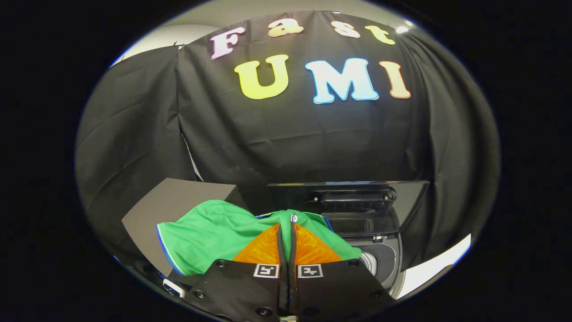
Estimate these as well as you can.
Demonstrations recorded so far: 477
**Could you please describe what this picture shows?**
A fisheye view shows a gripper by some green fabric and a dark container, with colourful letters on a black cloth backdrop behind.

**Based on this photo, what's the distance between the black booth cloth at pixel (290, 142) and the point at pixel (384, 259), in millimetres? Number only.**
814

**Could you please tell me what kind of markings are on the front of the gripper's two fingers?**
Black-and-white square markers

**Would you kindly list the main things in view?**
Black cloth, colourful letters, green fabric, gripper, dark container

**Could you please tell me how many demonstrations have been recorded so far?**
So far, 477 demonstrations have been recorded.

